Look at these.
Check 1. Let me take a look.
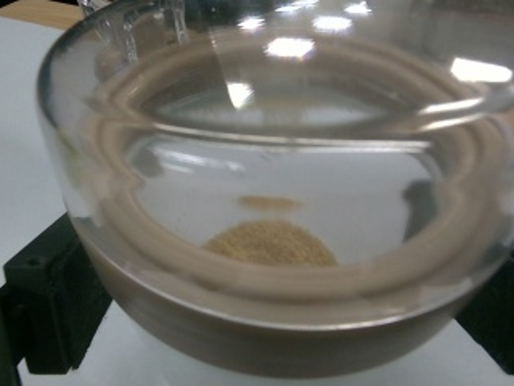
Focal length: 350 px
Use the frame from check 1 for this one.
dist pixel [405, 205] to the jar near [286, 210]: 0.06 m
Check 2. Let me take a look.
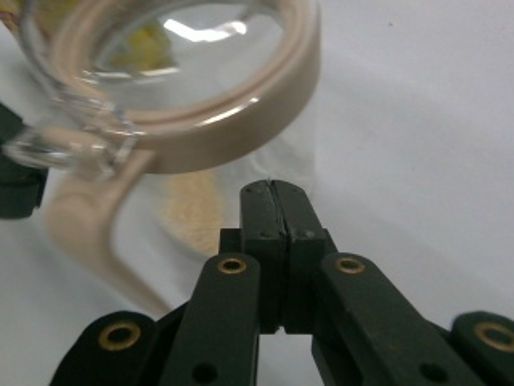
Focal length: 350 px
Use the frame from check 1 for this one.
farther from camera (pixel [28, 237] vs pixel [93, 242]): Pixel [28, 237]
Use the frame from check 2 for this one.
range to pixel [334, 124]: 0.19 m
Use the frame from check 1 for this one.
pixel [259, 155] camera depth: 0.21 m
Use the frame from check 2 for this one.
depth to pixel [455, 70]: 0.19 m
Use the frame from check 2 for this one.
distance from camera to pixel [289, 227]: 0.08 m
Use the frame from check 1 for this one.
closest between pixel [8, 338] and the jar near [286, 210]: Pixel [8, 338]
